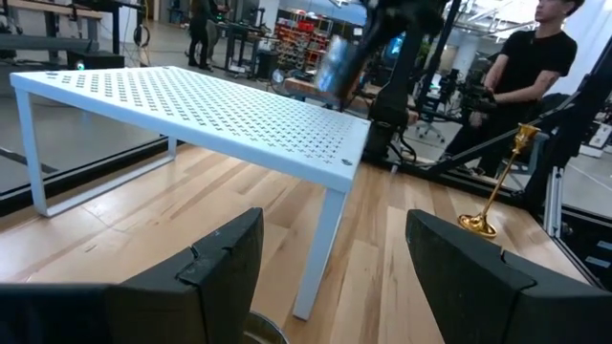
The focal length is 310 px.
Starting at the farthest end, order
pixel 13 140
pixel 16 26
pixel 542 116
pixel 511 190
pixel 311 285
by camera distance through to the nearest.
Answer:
pixel 16 26 → pixel 13 140 → pixel 511 190 → pixel 542 116 → pixel 311 285

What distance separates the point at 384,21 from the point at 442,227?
48.1 centimetres

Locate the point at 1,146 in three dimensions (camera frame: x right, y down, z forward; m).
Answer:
(-1.994, -0.182, 1.992)

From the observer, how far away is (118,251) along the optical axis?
32.5 centimetres

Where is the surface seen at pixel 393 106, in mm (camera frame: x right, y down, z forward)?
(191, -153, 692)

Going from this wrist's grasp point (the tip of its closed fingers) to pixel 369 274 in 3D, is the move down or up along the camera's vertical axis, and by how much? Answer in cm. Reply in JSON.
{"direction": "down", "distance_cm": 10.2}

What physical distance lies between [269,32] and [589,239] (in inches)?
148.35

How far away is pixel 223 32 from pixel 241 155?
418.9 centimetres

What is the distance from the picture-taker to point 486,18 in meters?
3.177

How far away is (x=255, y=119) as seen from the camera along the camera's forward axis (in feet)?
1.043

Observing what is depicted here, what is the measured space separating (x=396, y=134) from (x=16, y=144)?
2531mm

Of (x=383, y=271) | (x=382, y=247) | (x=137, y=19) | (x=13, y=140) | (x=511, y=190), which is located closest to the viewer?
(x=383, y=271)

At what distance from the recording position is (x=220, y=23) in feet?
12.497

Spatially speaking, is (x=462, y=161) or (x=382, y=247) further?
(x=462, y=161)

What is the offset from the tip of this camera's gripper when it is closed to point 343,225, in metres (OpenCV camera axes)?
(0.043, 0.057, 0.351)

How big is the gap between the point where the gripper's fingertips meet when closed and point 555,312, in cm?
6.7

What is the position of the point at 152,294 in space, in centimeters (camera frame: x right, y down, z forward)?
(-2.3, 1.8, 4.5)

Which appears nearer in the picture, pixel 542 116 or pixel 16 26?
pixel 542 116

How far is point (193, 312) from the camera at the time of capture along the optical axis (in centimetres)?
5.7

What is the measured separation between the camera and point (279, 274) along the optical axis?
0.343 meters

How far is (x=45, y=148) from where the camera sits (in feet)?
6.360

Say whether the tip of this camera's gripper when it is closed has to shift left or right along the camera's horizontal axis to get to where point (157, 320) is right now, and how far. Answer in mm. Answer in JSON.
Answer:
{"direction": "left", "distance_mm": 33}

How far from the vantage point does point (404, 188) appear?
0.648m

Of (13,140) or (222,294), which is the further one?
(13,140)

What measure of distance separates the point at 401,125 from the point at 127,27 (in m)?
4.012

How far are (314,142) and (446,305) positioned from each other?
21.8 cm

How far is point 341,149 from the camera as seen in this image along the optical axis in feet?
0.940
